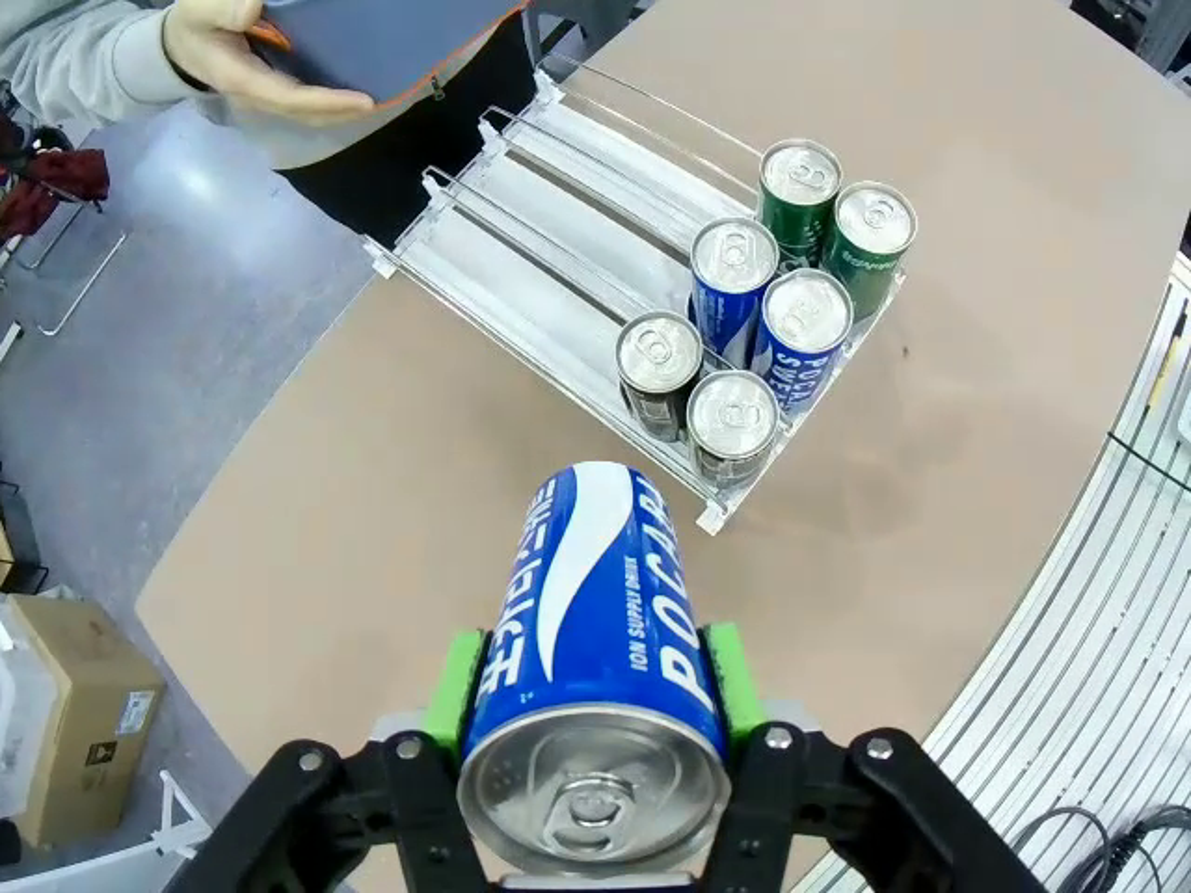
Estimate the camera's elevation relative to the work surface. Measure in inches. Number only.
19.3
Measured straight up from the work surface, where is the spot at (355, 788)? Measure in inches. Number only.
15.3
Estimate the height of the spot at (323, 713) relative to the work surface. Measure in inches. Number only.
0.0
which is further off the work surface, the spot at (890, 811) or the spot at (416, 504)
spot at (890, 811)
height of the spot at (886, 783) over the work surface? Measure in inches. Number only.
15.1
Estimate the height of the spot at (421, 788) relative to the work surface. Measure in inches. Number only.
15.4
